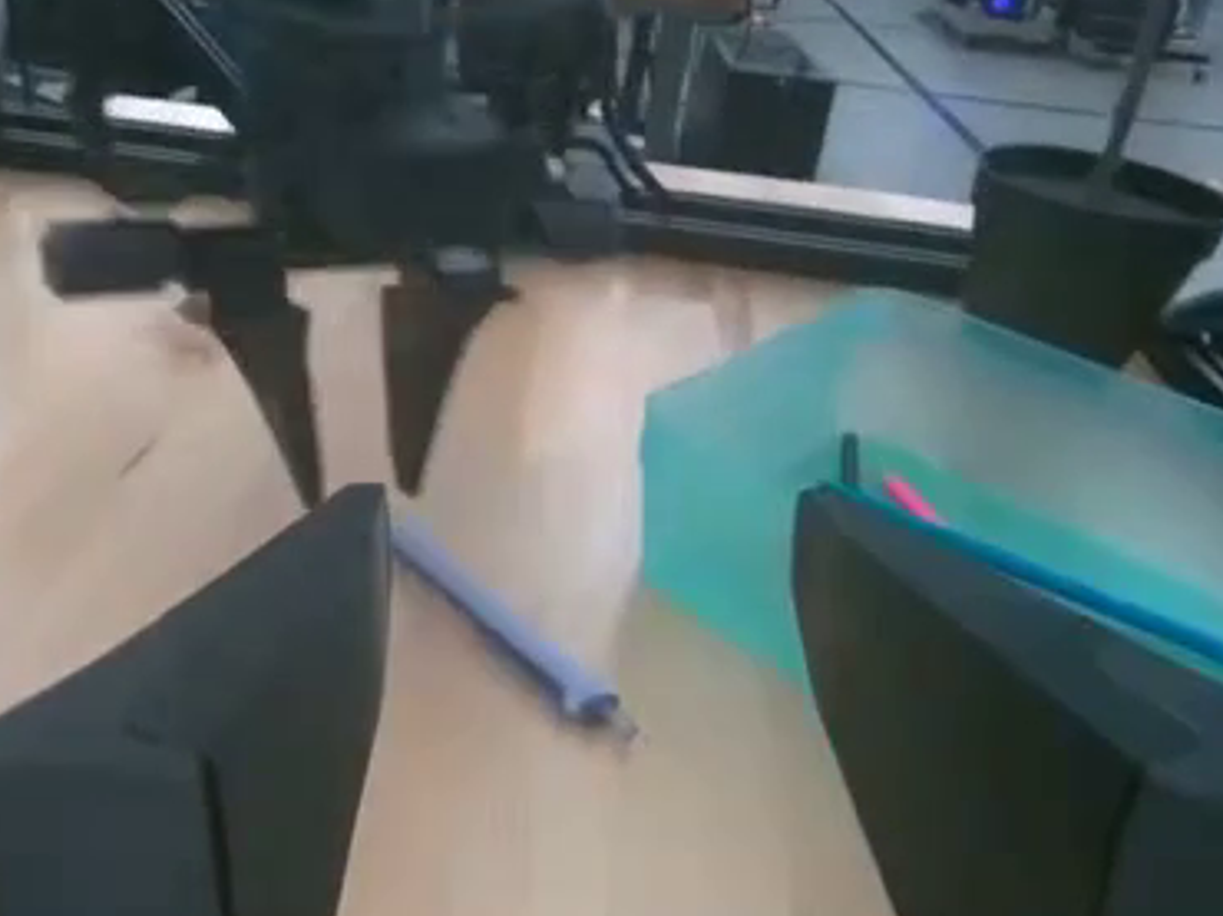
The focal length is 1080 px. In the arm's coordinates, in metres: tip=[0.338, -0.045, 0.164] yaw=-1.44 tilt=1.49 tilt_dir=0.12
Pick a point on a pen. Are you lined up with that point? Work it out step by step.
Pen: pixel (504, 620)
Going straight down, the gripper lands: below the picture
Error right in the picture ≈ 0.014 m
Error up in the picture ≈ 0.197 m
Picture right, in the arm's axes = (cos(yaw), sin(yaw)) = (cos(-1.44), sin(-1.44)) = (0.130, -0.991)
Picture up, in the arm's axes = (-sin(yaw), cos(yaw)) = (0.991, 0.130)
Move = error right × picture right + error up × picture up = 0.014 × (0.130, -0.991) + 0.197 × (0.991, 0.130) = (0.197, 0.012) m
Target = tip + move = (0.338, -0.045) + (0.197, 0.012) = (0.535, -0.033) m
Distance to move = √(0.197² + 0.012²) = 0.197 m
Lined up (within 0.02 m)? 0.197 ≥ 0.02, so no
